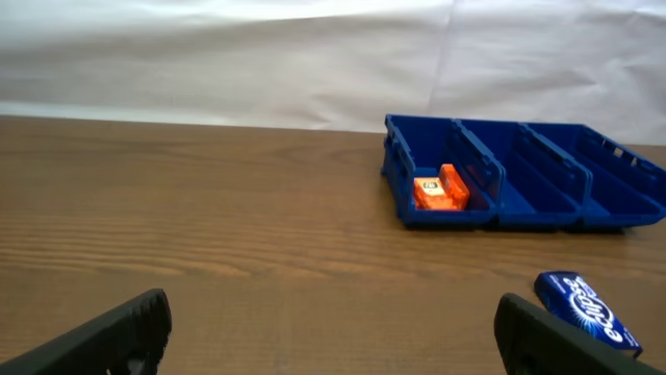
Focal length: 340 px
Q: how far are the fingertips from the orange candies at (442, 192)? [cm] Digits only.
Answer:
33
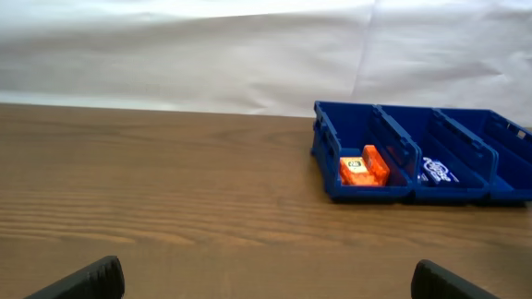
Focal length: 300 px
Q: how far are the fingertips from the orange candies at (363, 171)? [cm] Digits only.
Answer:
33
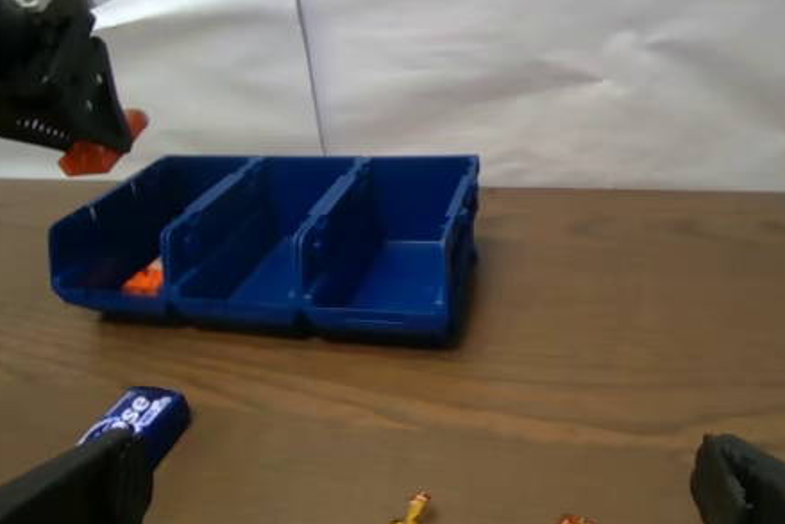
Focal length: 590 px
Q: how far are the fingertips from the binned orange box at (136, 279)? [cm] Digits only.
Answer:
41
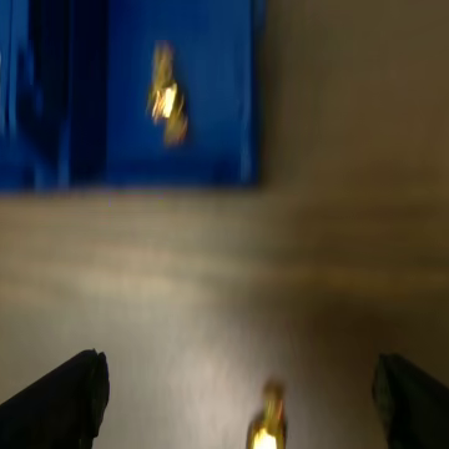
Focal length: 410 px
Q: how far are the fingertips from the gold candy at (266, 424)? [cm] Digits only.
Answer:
14
